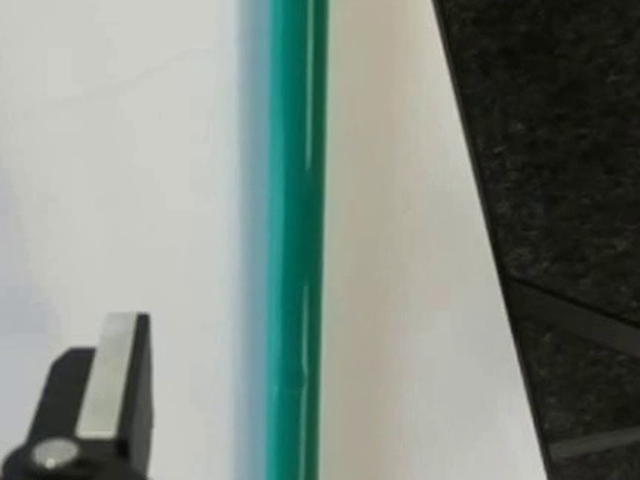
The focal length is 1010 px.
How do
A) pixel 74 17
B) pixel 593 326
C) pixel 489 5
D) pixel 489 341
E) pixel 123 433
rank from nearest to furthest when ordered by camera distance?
pixel 123 433, pixel 74 17, pixel 489 341, pixel 489 5, pixel 593 326

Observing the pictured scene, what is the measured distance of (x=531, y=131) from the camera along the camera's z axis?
95.4 centimetres

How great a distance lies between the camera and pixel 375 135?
17.1 centimetres

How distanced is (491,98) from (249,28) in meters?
0.800

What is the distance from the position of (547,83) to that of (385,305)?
0.803 m

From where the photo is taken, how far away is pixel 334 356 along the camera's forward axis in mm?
182

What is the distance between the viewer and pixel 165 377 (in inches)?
7.14

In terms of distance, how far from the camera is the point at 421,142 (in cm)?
17.3

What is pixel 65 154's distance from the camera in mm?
169

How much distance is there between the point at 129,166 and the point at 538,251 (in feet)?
2.789

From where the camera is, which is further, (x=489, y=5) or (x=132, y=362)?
(x=489, y=5)

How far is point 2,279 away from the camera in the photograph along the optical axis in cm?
17.4

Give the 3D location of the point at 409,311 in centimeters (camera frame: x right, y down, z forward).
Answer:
(1.5, 1.3, 18.1)

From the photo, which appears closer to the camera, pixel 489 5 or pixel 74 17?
pixel 74 17

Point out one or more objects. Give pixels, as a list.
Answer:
- green hanger (297, 138)

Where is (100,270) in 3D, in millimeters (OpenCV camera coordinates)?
(-39, 5, 175)

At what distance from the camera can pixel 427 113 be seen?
0.562ft

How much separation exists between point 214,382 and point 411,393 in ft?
0.116
